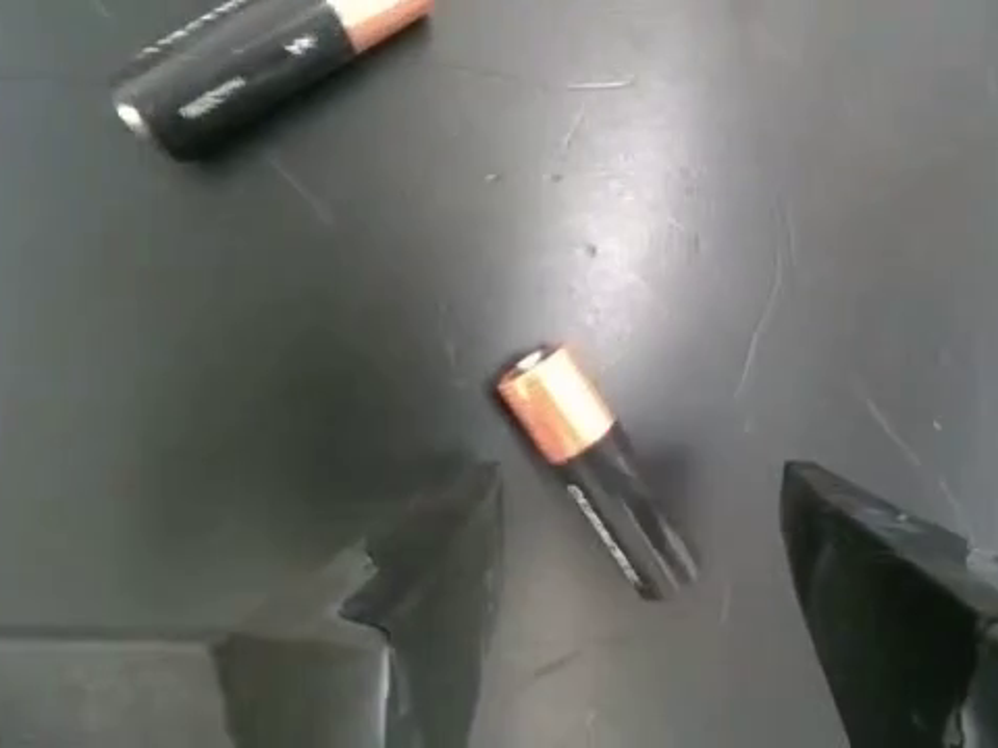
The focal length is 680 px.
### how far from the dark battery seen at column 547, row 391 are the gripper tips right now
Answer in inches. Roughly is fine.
Around 1 in, I'd say.

